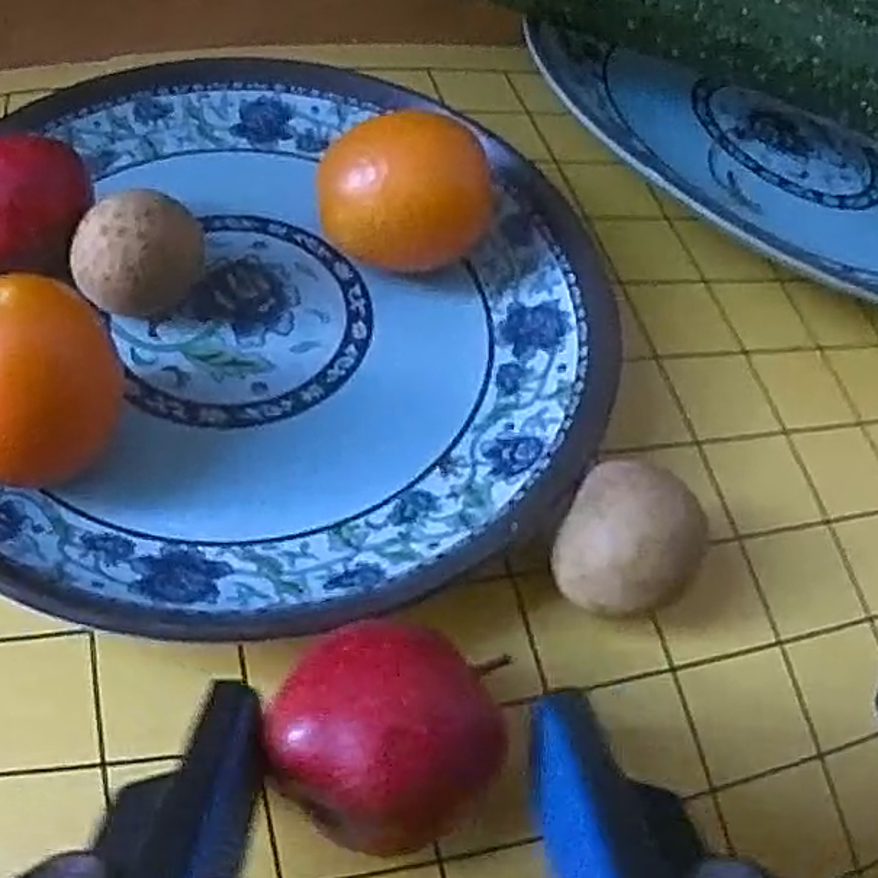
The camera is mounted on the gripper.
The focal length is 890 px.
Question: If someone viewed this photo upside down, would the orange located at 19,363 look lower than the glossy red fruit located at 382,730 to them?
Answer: yes

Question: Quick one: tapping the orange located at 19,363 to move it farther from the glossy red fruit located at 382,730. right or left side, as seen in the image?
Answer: right

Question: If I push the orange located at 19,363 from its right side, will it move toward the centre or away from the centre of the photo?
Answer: away from the centre

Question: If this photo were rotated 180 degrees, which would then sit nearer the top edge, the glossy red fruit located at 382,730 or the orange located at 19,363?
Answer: the glossy red fruit

